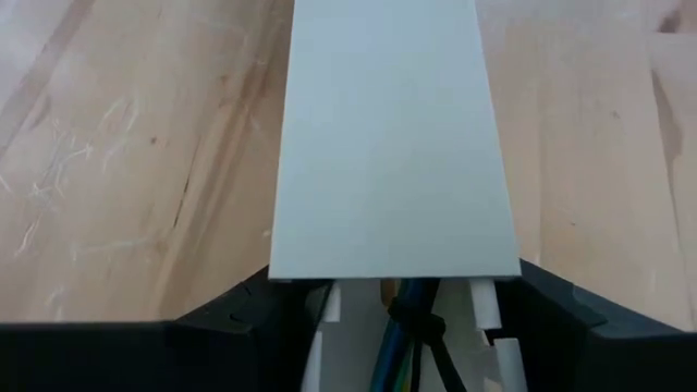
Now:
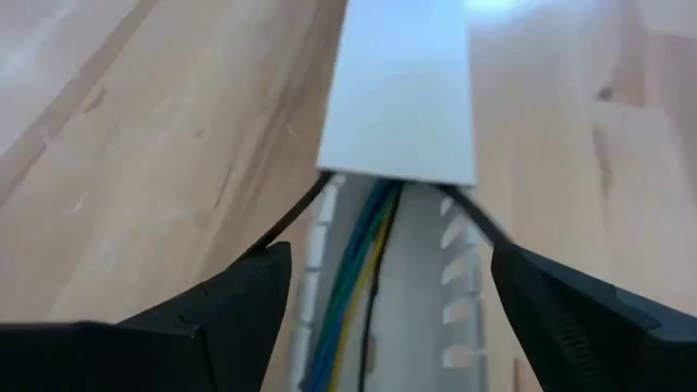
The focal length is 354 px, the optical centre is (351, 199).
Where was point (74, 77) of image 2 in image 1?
[16, 90]
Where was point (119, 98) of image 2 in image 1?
[65, 108]
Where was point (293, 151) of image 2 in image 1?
[261, 150]
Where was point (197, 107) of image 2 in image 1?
[150, 108]
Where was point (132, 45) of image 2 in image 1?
[76, 42]
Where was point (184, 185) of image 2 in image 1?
[138, 205]
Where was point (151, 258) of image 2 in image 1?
[105, 297]
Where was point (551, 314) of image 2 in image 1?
on the gripper
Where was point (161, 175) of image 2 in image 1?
[113, 196]
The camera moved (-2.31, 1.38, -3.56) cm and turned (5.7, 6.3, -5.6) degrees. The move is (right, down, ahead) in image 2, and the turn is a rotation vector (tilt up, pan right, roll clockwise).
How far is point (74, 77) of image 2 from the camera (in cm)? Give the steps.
Same point in image 1: (16, 90)
Lens distortion: small
With the camera's turn undone = (16, 90) rotated by (-5.7, -6.3, 5.6) degrees = (-41, 81)
Parallax in x = -41 - 74 = -115 px
Pixels from centre = -41 - 351 = -392 px
Depth = (focal length * move right - pixels from centre * move ahead) / parallax = (354 * (-2.31) - (-392) * (-3.56)) / (-115) = (-817.74 - 1395.52) / (-115) = -2213.26 / (-115) = 19.2 cm
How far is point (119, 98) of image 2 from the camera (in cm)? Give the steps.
Same point in image 1: (65, 108)
Lens distortion: small
With the camera's turn undone = (65, 108) rotated by (-5.7, -6.3, 5.6) degrees = (13, 106)
Parallax in x = 13 - 119 = -106 px
Pixels from centre = 13 - 351 = -338 px
Depth = (focal length * move right - pixels from centre * move ahead) / parallax = (354 * (-2.31) - (-338) * (-3.56)) / (-106) = (-817.74 - 1203.28) / (-106) = -2021.02 / (-106) = 19.1 cm
